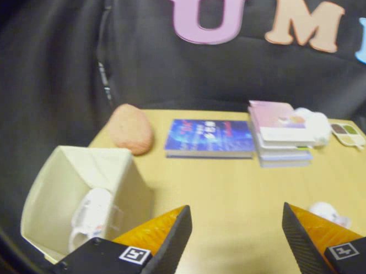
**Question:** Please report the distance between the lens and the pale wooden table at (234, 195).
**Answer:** 40.8 cm

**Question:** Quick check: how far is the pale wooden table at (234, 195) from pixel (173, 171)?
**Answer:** 18.2 cm

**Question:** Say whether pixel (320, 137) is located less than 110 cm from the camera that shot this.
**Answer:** yes

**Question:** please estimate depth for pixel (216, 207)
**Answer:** 38.3 cm

